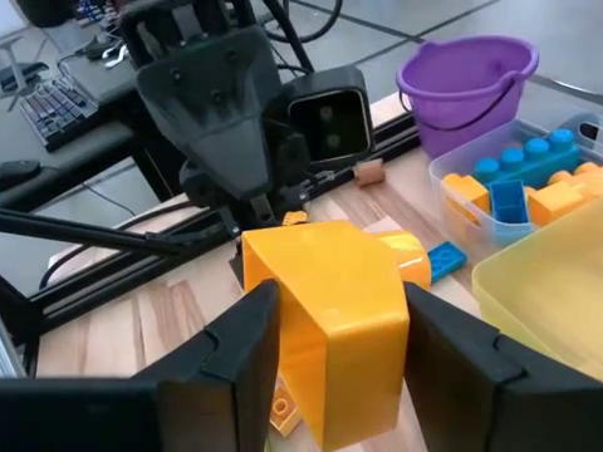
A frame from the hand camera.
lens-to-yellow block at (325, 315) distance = 0.089 metres
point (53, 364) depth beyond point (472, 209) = 0.100 metres
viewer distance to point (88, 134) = 0.870 metres
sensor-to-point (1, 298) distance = 0.511 metres
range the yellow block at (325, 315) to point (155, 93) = 0.132 metres
